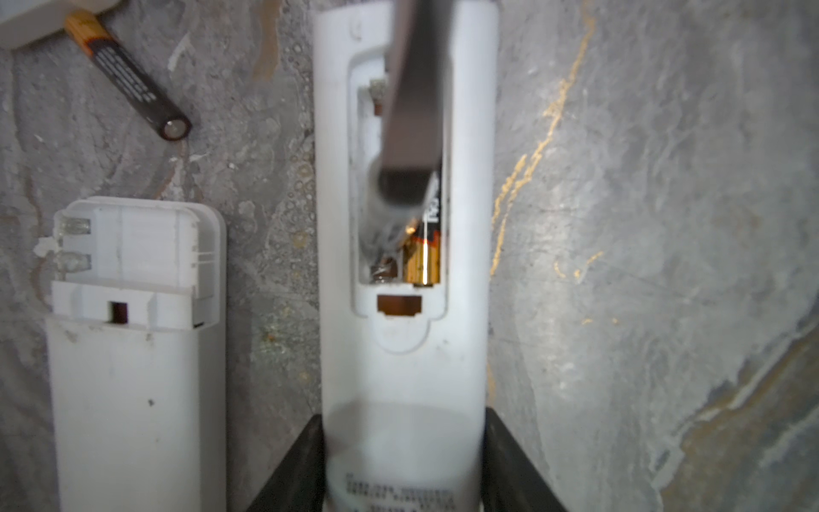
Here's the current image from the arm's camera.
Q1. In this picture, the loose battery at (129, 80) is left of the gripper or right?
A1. Left.

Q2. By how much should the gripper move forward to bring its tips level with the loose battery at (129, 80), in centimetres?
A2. 4.3 cm.

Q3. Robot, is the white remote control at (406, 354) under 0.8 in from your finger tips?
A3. No.

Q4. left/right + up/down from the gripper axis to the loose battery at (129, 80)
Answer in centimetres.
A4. Left: 8.3 cm, up: 9.6 cm.

